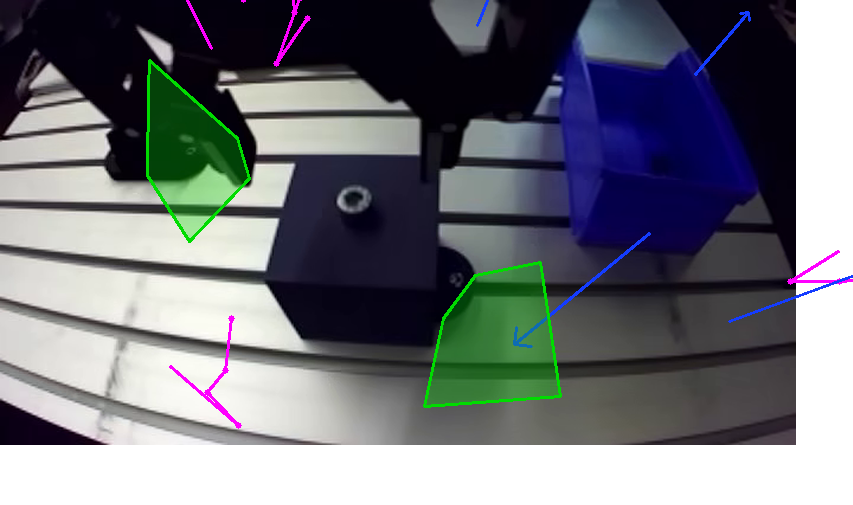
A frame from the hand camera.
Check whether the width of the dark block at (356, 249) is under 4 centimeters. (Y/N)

N

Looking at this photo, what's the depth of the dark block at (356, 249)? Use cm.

19.6 centimeters

